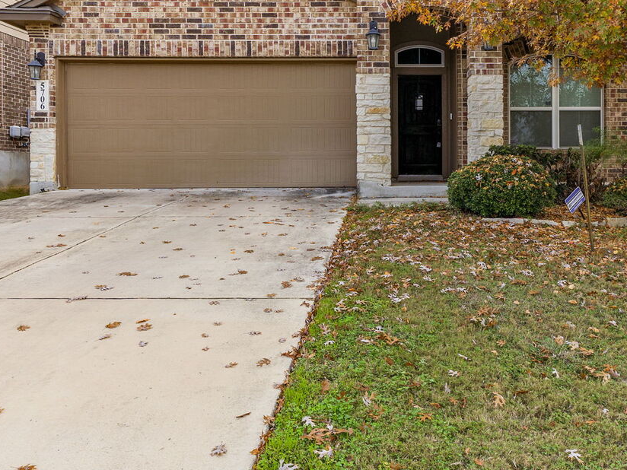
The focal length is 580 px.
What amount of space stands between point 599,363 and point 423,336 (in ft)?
3.98

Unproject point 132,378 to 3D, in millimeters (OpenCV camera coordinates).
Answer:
(-1036, 826, 3736)

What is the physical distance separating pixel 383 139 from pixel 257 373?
6.87m

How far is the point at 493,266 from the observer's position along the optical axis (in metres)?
5.82

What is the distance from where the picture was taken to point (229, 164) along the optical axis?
11.2 metres

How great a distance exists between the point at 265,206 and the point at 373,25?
3.60 metres

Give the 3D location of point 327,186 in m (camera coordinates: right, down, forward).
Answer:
(0.31, -0.94, 11.05)

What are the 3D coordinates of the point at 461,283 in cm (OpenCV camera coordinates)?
(140, 45, 534)

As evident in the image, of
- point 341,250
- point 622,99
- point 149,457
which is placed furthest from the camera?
point 622,99

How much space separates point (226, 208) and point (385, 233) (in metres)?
2.95

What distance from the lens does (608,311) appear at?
4.59 m

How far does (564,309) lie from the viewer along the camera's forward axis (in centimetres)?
464

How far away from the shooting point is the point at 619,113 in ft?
30.5

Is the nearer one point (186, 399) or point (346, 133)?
point (186, 399)

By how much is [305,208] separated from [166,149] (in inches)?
143

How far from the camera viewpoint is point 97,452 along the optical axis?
3.01m

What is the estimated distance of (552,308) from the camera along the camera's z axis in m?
4.67

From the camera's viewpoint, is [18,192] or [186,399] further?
[18,192]

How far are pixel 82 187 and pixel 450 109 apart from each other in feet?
23.3

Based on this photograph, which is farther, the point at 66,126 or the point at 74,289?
the point at 66,126

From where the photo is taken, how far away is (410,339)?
4.14 metres

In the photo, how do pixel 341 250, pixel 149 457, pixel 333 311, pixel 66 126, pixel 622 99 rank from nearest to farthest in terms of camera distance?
1. pixel 149 457
2. pixel 333 311
3. pixel 341 250
4. pixel 622 99
5. pixel 66 126

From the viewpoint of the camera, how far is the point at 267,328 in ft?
14.4
